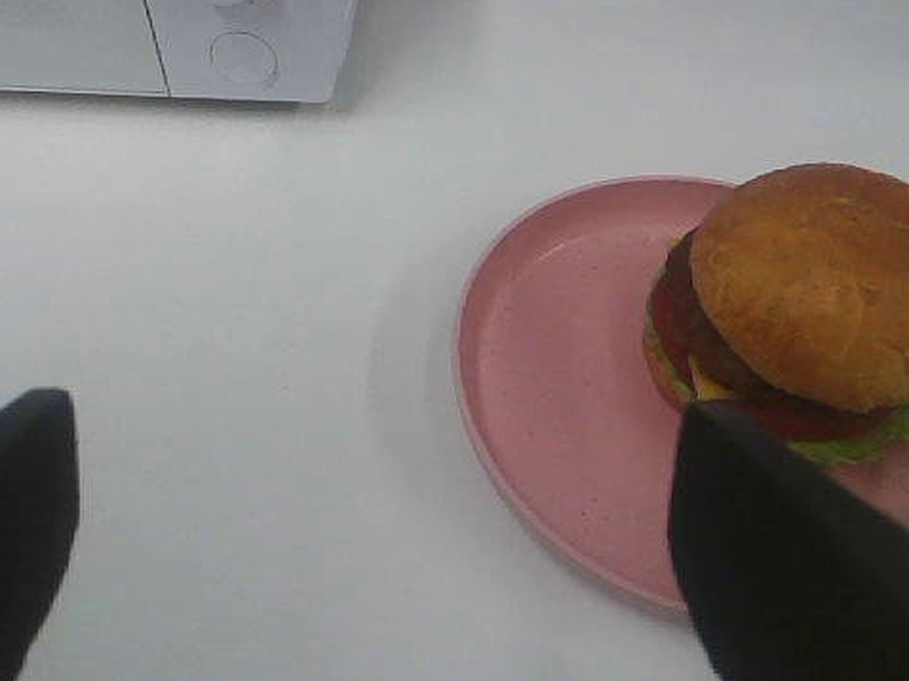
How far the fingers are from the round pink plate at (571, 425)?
approx 285 mm

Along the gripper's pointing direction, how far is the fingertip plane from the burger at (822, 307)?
199 mm more.

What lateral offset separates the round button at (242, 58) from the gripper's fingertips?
It comes to 72 mm to the left.

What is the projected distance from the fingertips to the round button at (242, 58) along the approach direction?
Something like 407 mm.

